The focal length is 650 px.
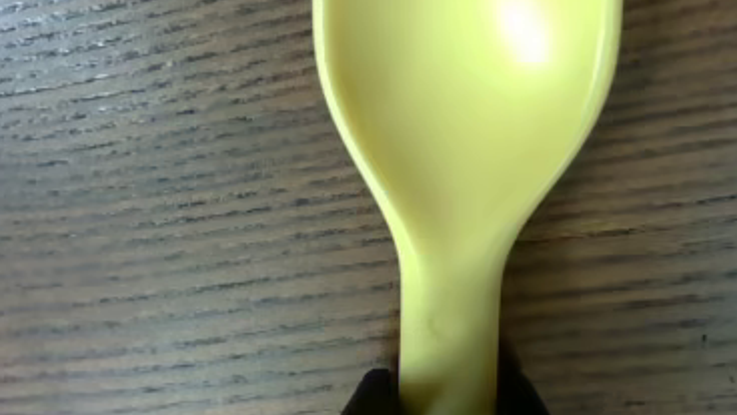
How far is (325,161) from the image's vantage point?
89 mm

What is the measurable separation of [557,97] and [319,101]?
0.032 metres

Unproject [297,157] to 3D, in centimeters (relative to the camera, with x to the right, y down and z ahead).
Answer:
(-0.9, -0.7, 8.9)

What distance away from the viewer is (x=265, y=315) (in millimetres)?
101

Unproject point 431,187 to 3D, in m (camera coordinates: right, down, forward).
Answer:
(0.007, -0.002, 0.074)

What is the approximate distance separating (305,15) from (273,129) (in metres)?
0.016

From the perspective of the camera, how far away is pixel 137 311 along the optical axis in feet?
0.347

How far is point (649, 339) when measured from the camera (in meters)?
0.089

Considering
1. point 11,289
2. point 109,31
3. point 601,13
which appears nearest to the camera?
point 601,13

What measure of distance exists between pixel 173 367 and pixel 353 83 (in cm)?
6.1

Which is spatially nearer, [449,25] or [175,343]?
[449,25]

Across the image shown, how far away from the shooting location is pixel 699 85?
7.4 cm

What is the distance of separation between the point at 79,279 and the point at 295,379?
36mm

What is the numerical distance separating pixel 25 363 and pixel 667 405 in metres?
0.102

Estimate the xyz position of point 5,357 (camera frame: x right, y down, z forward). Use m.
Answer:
(-0.059, 0.024, 0.115)

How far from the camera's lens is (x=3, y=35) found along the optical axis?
0.299ft

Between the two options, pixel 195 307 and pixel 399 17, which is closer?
pixel 399 17

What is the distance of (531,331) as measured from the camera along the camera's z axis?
3.64 inches

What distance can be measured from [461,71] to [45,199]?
66mm

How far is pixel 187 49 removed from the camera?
0.086 meters

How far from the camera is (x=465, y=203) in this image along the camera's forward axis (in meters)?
0.074

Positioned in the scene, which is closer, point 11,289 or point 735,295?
point 735,295

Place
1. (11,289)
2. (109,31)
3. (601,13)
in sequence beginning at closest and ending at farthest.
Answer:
(601,13) < (109,31) < (11,289)
